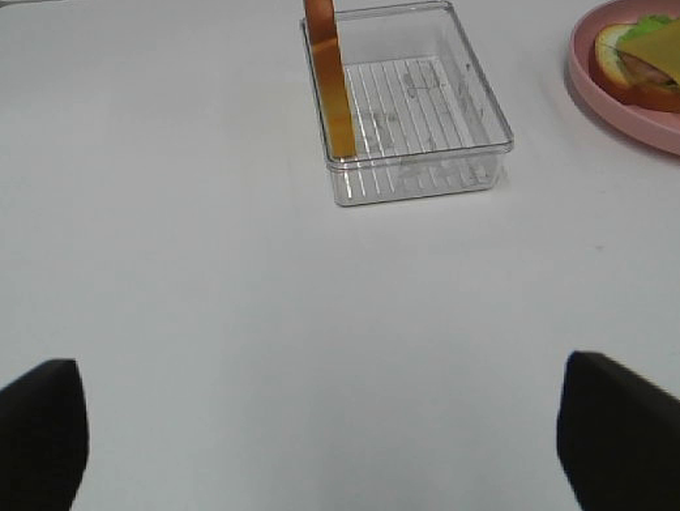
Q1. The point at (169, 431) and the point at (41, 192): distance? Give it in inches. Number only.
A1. 9.2

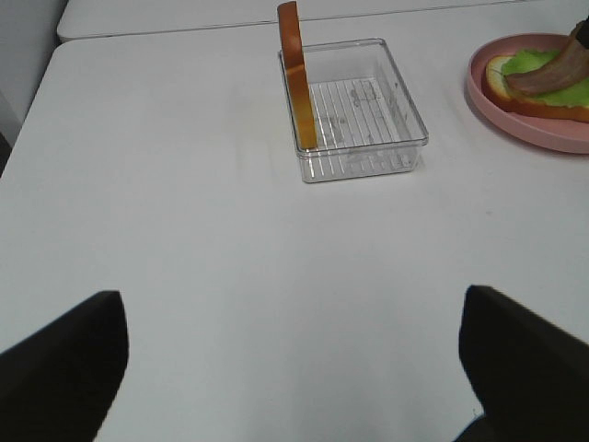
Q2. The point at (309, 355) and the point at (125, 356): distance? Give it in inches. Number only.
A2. 10.4

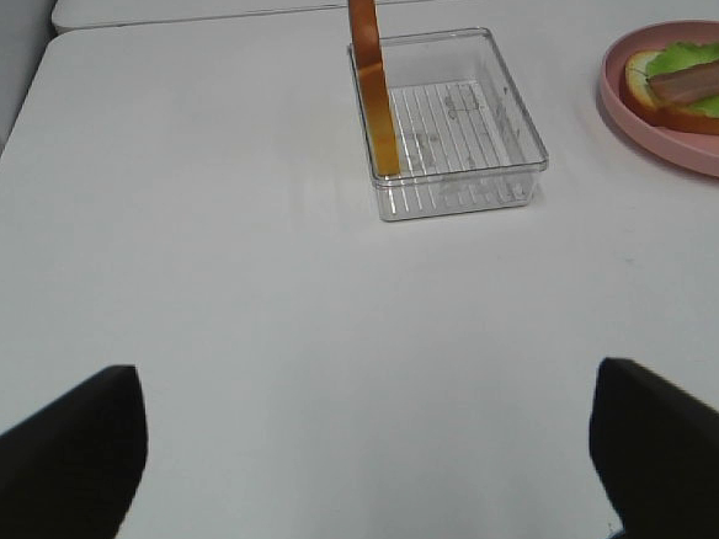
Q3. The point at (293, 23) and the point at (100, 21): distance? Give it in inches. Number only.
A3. 8.6

